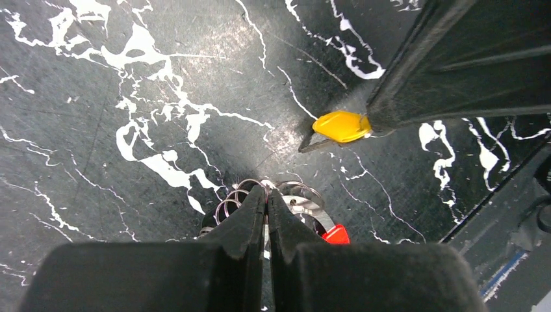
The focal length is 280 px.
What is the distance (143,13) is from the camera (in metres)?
0.151

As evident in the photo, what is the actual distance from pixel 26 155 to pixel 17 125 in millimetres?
16

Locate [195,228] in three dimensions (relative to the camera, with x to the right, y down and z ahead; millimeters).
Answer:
(-47, 43, 174)

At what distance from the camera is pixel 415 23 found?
0.353 feet

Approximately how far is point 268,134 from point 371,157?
76 mm

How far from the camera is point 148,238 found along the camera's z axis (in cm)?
16.9

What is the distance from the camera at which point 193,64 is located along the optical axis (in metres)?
0.160

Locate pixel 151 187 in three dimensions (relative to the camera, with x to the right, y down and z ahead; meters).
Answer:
(-0.070, 0.017, 0.165)

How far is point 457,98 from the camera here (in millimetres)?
110

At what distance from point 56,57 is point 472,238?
0.315 metres

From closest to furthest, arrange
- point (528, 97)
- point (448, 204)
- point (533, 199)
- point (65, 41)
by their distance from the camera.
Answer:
point (528, 97) < point (65, 41) < point (448, 204) < point (533, 199)

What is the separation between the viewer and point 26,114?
5.74 inches

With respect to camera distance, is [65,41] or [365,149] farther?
[365,149]

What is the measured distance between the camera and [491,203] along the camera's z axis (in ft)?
0.746

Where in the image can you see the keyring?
[307,203]

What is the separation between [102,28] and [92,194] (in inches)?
3.58

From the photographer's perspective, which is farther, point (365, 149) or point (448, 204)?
point (448, 204)

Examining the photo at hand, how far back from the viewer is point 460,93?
0.354 feet
